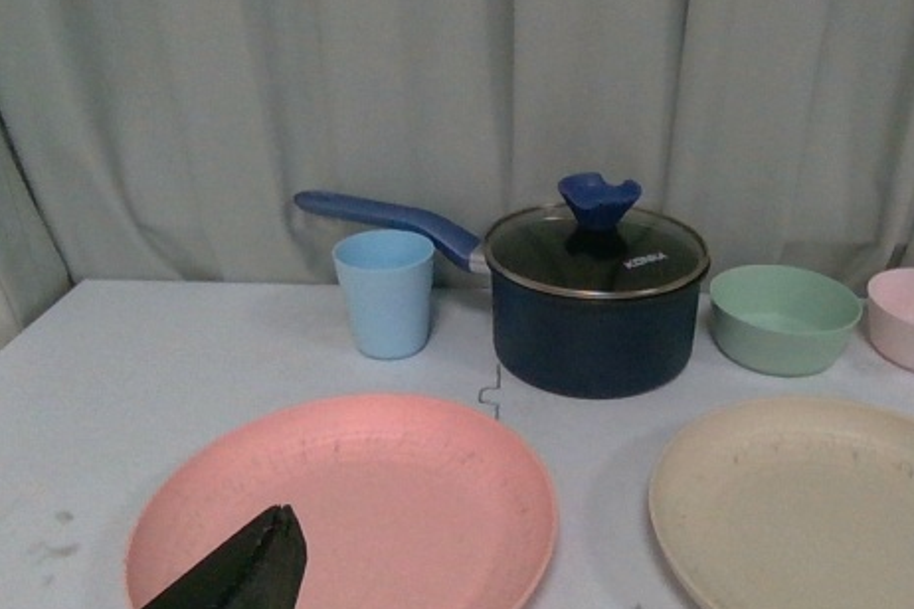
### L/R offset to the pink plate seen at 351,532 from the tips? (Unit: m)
left by 0.114 m

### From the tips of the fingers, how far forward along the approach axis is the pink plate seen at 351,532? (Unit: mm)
260 mm

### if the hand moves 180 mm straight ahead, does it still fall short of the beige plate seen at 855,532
yes

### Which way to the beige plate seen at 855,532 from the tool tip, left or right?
right

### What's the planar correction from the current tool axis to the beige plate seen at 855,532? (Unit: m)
right by 0.176 m; down by 0.250 m

